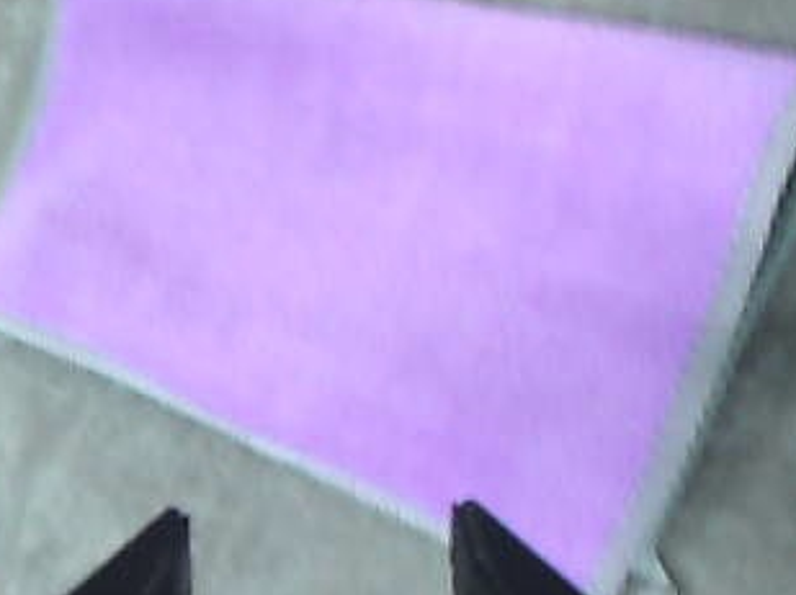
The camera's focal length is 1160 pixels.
the purple cloth @ (434, 245) measured width	118 mm
depth of the purple cloth @ (434, 245)	279 mm
